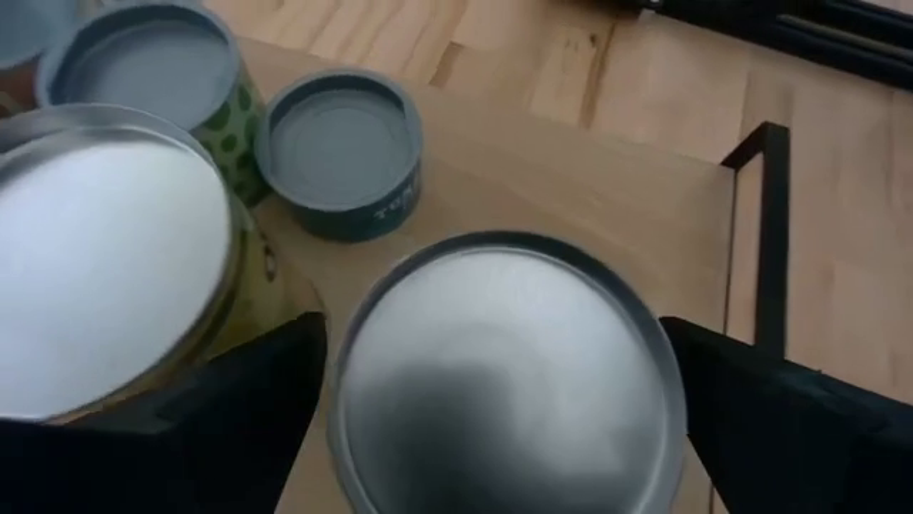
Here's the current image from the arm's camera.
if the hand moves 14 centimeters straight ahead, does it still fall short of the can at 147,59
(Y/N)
N
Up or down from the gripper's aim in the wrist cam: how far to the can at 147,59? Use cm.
7 centimeters up relative to the gripper axis.
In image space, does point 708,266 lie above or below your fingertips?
In the image, point 708,266 is above the fingertips.
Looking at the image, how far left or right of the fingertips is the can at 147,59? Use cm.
I'd say 12 centimeters left.
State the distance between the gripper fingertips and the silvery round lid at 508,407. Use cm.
Approximately 2 centimeters.
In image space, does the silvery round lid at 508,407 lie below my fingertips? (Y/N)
Y.
